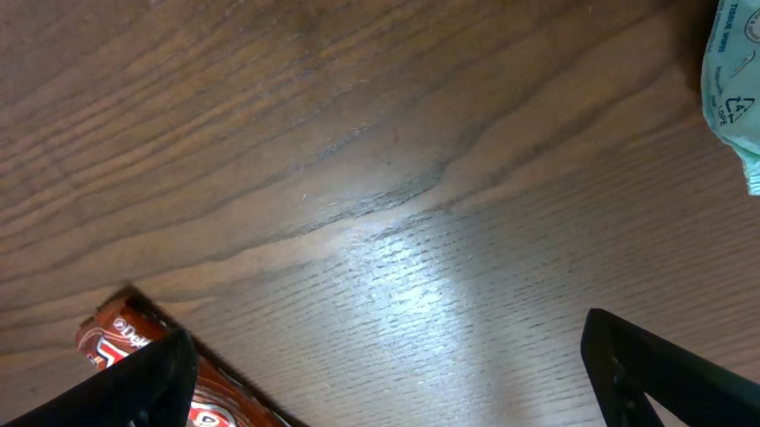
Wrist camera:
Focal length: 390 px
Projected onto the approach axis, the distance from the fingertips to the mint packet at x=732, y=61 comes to 7.7 cm.
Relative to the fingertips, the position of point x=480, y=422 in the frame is lower.
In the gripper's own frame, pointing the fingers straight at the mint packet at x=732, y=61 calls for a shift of 12.8 cm to the right and 6.3 cm up.
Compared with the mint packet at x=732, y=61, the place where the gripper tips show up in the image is lower.
